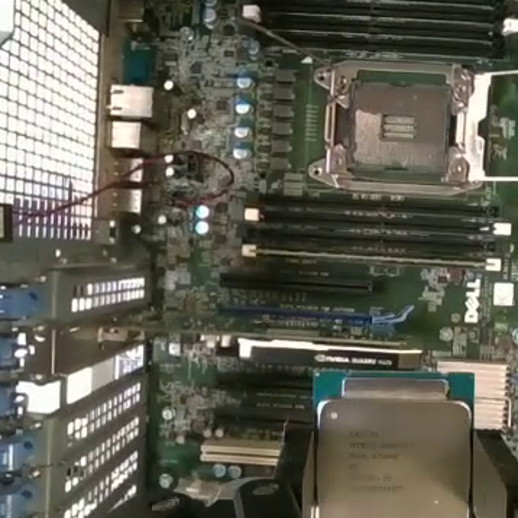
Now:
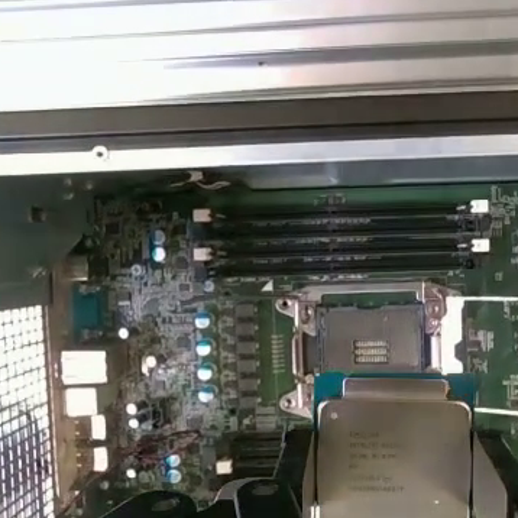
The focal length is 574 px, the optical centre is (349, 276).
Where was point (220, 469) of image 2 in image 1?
[247, 217]
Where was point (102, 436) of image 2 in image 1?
[138, 179]
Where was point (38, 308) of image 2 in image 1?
[96, 32]
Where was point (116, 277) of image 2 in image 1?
[165, 38]
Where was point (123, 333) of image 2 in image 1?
[169, 87]
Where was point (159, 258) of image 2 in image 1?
[209, 20]
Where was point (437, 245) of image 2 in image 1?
[470, 29]
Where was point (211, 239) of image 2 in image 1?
[260, 4]
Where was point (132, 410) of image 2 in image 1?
[169, 160]
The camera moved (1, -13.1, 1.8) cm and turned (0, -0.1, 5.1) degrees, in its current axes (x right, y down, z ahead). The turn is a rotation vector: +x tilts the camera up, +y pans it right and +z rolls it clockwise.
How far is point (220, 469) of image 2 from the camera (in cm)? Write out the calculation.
Same point in image 1: (247, 217)
Lens distortion: small
Without the rotation = (247, 217) rotated by (0, 0.1, -5.1) degrees = (243, 226)
Parallax in y = 226 - 469 = -243 px
Pixels from centre = 226 - 276 = -50 px
Depth = (focal length × move down - pixels from centre × move ahead) / parallax = (574 × (-13.1) - (-50) × 1.8) / (-243) = (-7519.4 - (-90)) / (-243) = -7429.4 / (-243) = 30.6 cm
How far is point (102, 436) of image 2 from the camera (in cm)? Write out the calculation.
Same point in image 1: (138, 179)
Lens distortion: small
Without the rotation = (138, 179) rotated by (0, 0.1, -5.1) degrees = (131, 198)
Parallax in y = 198 - 436 = -238 px
Pixels from centre = 198 - 276 = -78 px
Depth = (focal length × move down - pixels from centre × move ahead) / parallax = (574 × (-13.1) - (-78) × 1.8) / (-238) = (-7519.4 - (-140.4)) / (-238) = -7379 / (-238) = 31.0 cm
